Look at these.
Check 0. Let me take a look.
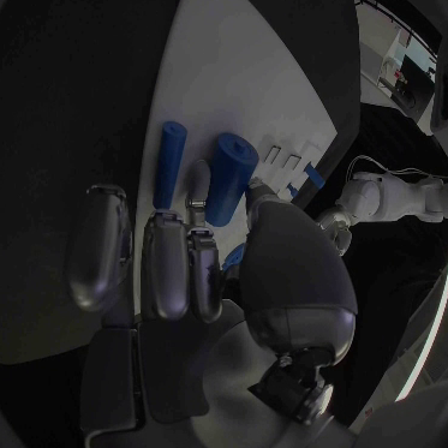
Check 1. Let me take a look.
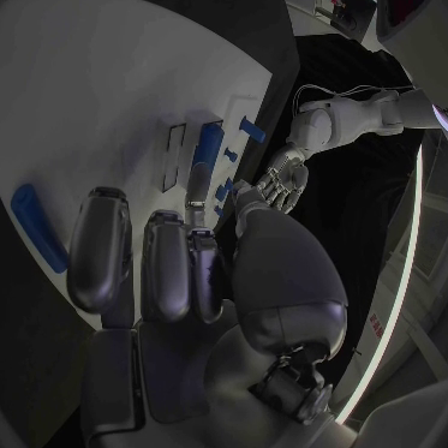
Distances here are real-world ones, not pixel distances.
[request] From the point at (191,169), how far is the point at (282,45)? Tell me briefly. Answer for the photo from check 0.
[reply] 9.7cm
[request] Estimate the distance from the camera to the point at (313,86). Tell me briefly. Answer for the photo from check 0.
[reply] Roughly 13.0cm from the viewpoint.
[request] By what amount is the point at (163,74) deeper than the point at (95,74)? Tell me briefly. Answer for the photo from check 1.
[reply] Around 3.6cm deeper.
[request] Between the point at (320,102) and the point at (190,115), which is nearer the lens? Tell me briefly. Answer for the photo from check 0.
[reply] The point at (190,115), I think.
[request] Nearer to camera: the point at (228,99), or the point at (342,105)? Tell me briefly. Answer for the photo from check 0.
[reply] Looks like the point at (228,99).
